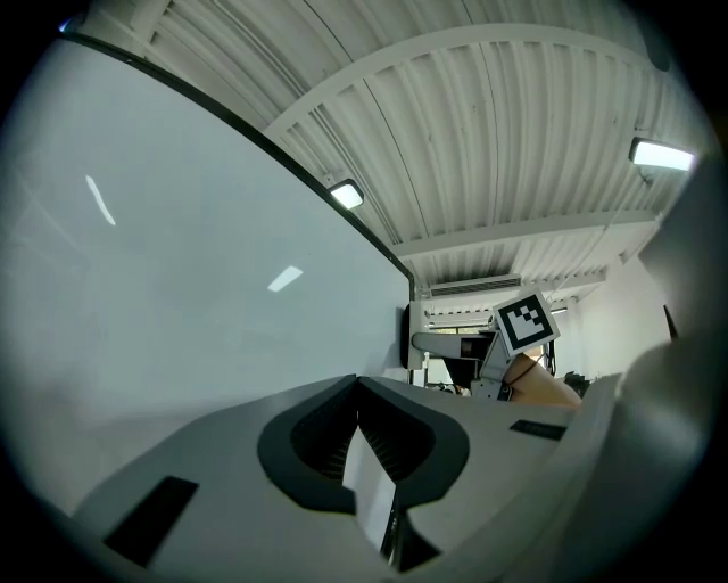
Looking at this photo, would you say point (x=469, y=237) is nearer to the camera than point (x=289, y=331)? no
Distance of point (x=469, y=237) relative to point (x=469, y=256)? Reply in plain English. About 59.9 centimeters.
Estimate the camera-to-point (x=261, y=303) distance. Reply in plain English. Approximately 14.6 centimeters.
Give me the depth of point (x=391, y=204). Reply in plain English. 161.8 centimeters from the camera.
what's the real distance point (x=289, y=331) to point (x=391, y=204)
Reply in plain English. I get 173.8 centimeters.
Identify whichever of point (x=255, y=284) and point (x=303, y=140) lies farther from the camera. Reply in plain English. point (x=303, y=140)
